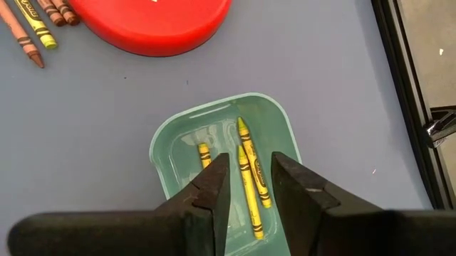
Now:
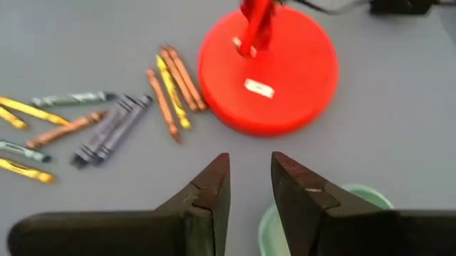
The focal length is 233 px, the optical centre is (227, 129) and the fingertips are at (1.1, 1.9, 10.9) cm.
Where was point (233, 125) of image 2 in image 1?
[118, 42]
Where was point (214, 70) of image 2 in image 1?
out of view
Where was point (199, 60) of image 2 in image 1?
out of view
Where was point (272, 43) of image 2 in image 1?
out of view
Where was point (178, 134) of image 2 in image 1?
[39, 56]
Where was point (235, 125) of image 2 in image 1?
[122, 42]
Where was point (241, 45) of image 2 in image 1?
out of view
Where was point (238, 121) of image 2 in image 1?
[127, 37]
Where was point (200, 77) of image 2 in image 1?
out of view
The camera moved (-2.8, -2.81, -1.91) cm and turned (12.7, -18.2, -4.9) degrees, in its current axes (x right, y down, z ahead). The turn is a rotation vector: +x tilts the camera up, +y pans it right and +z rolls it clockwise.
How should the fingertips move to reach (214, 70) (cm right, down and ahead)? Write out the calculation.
In image 1: out of view, so can't triangulate
Estimated depth ≈ 23.7 cm
Right of the camera = (x - centre x) × depth / focal length = (214 - 227) × 23.7 / 233 = -1.3 cm
Down from the camera = (y - centre y) × depth / focal length = (70 - 129) × 23.7 / 233 = -6.0 cm
Offset = (right, down, depth) - fingertips = (-1.3, -6.0, 23.7) - (1.1, 1.9, 10.9) = (-2.4, -7.9, 12.8) cm
Between the fingers? no
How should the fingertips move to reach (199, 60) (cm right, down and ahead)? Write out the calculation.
In image 1: out of view, so can't triangulate
Estimated depth ≈ 24.3 cm
Right of the camera = (x - centre x) × depth / focal length = (199 - 227) × 24.3 / 233 = -2.9 cm
Down from the camera = (y - centre y) × depth / focal length = (60 - 129) × 24.3 / 233 = -7.2 cm
Offset = (right, down, depth) - fingertips = (-2.9, -7.2, 24.3) - (1.1, 1.9, 10.9) = (-4.0, -9.1, 13.4) cm
Between the fingers? no
